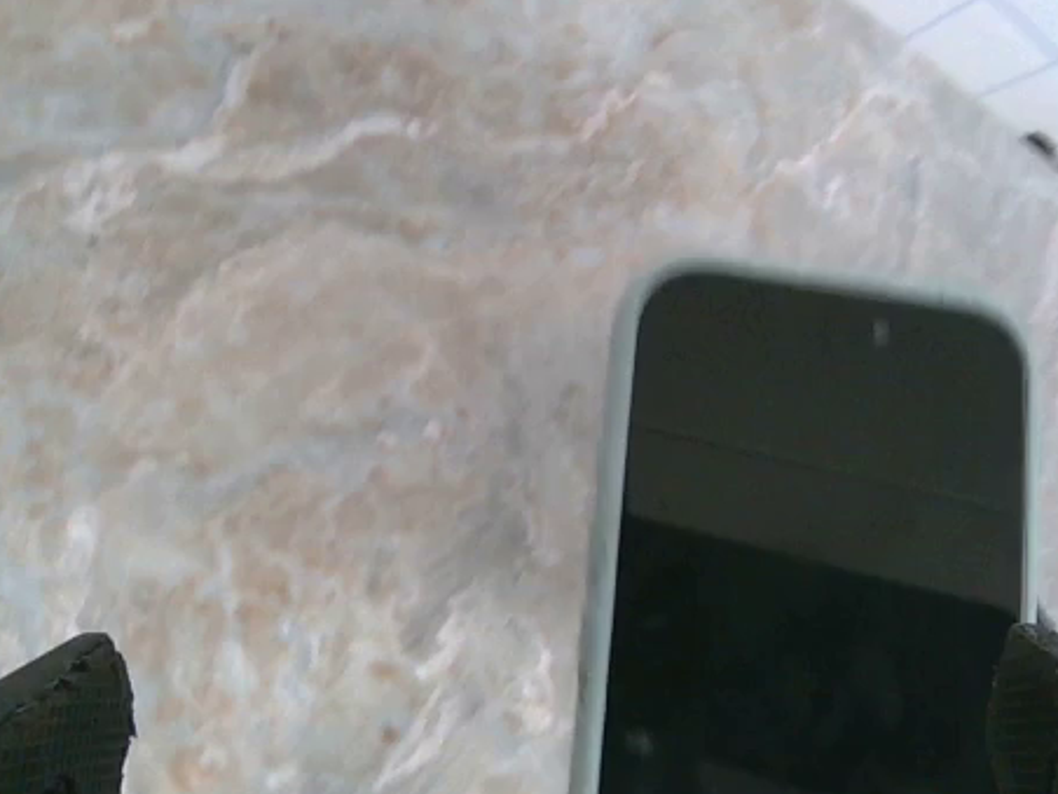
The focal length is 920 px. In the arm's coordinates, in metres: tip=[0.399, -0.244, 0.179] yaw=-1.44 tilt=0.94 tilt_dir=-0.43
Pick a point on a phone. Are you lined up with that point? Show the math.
Phone: at (820, 619)
Where the gripper would land if lowered straight down: (160, 649)
Gap right in the image ≈ 0.064 m
Gap up in the image ≈ 0.007 m
Image right, in the arm's axes = (cos(yaw), sin(yaw)) = (cos(-1.44), sin(-1.44)) = (0.130, -0.991)
Image up, in the arm's axes = (-sin(yaw), cos(yaw)) = (0.991, 0.130)
Move = gap right * image right + gap up * image up = 0.064 * (0.130, -0.991) + 0.007 * (0.991, 0.130) = (0.015, -0.063) m
New position = tip + move = (0.399, -0.244) + (0.015, -0.063) = (0.414, -0.307) m
Length of the move = sqrt(0.015^2 + (-0.063)^2) = 0.065 m
Lined up (within 0.02 m)? 0.065 >= 0.02, so no
